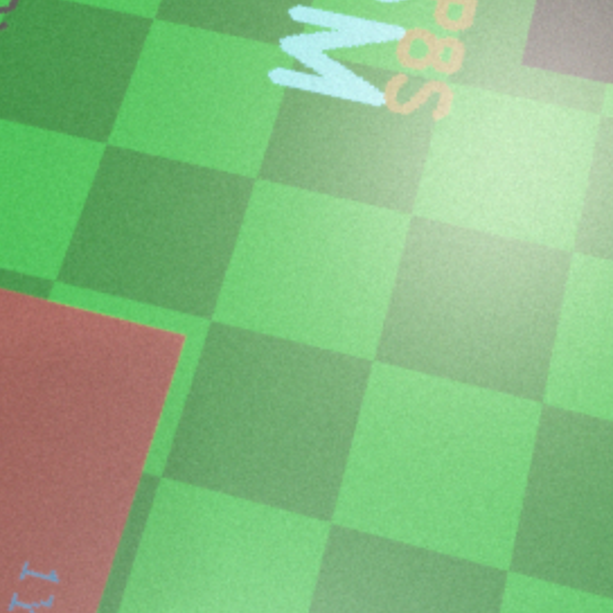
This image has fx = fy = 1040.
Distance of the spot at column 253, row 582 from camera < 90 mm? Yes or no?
No
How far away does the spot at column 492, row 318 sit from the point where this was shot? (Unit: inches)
6.1 in
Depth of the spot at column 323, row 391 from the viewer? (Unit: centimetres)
15.1 cm
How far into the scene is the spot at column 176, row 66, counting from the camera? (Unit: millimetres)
173 mm
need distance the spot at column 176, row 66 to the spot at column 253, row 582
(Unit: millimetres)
85 mm
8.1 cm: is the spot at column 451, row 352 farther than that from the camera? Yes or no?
Yes
